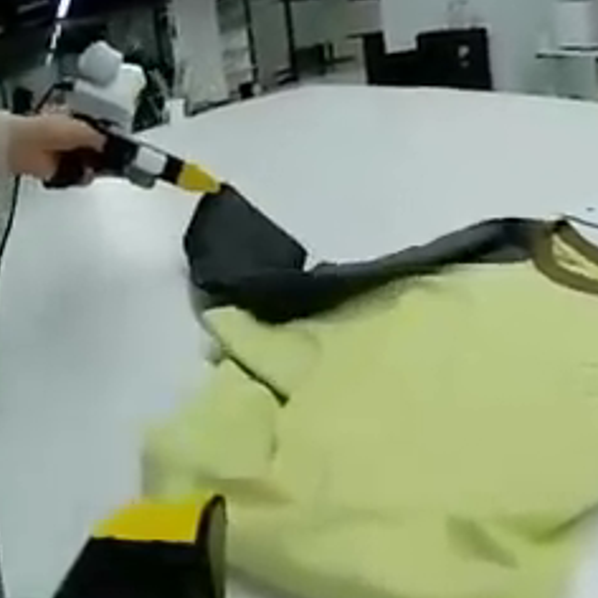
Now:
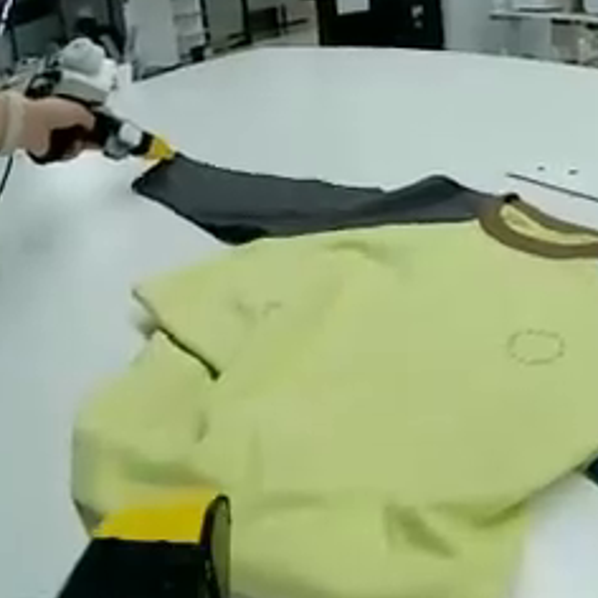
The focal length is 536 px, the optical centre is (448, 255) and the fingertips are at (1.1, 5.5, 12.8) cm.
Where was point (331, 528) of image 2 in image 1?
[397, 540]
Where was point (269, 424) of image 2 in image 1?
[338, 445]
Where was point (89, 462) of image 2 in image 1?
[160, 478]
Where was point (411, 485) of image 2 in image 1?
[472, 501]
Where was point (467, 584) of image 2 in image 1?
[523, 593]
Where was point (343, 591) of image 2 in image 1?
out of view
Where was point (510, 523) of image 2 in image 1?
[564, 538]
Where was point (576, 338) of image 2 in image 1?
out of view
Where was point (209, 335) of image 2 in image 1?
[276, 364]
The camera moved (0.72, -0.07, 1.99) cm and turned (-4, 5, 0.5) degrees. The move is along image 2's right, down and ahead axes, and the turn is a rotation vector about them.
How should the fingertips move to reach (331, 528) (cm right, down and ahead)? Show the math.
Same point in image 1: (397, 540)
Lens distortion: noticeable, but triangulation still works here
Without the rotation = (397, 540) rotated by (4, -5, -0.5) degrees = (354, 497)
Disparity in y = 497 - 528 = -31 px
Pixels from centre = 497 - 255 = 242 px
Depth = (focal length × move down - pixels from centre × move ahead) / disparity = (536 × (-0.07) - 242 × 1.99) / (-31) = (-37.52 - 481.58) / (-31) = -519.1 / (-31) = 16.7 cm
Right of the camera ≈ -4.1 cm
Down from the camera ≈ 9.5 cm
Offset = (right, down, depth) - fingertips = (-4.1, 9.5, 16.7) - (1.1, 5.5, 12.8) = (-5.2, 4.0, 3.9) cm
Between the fingers? no
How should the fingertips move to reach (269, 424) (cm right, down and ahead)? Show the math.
Same point in image 1: (338, 445)
Lens distortion: too large to triangulate
Depth ≈ 23.1 cm
Right of the camera ≈ -8.3 cm
Down from the camera ≈ 7.8 cm
Offset = (right, down, depth) - fingertips = (-8.3, 7.8, 23.1) - (1.1, 5.5, 12.8) = (-9.4, 2.3, 10.3) cm
Between the fingers? no
